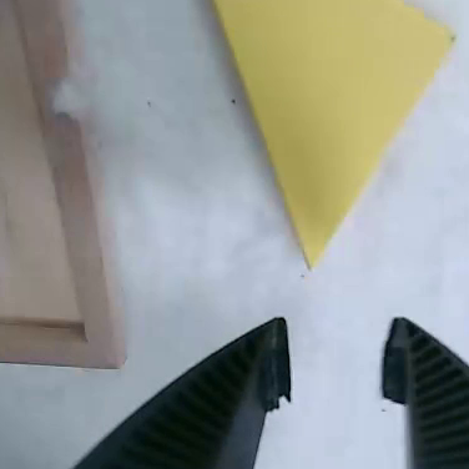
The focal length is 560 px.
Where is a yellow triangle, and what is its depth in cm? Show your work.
Position in the image: (336, 58)
Edges: (255, 112), (451, 42)
Span in pixels = sqrt((451 - 255)**2 + (112 - 42)**2) = 208 px
Real span ~ 4.8 cm
Depth = focal length * real span / span in pixels = 560 * 4.8 / 208 = 12.9 cm
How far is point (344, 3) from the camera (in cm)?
12.5
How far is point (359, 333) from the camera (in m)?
0.17
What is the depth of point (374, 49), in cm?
13.0
